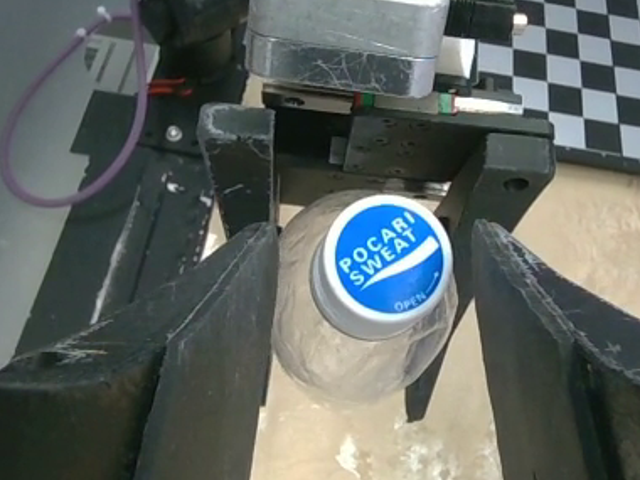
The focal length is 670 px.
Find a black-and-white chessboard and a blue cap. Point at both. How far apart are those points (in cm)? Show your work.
Black-and-white chessboard: at (627, 54), depth ≈ 69.0 cm
Blue cap: at (384, 260), depth ≈ 14.6 cm
Gap across the image ≈ 28.8 cm
Depth gap = 69.0 − 14.6 = 54.4 cm
Straight-line distance = √(gap across the image² + depth gap²) = √(28.8² + 54.4²) = 61.6 cm
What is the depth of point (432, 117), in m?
0.193
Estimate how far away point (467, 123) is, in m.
0.194
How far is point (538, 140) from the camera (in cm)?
19.6
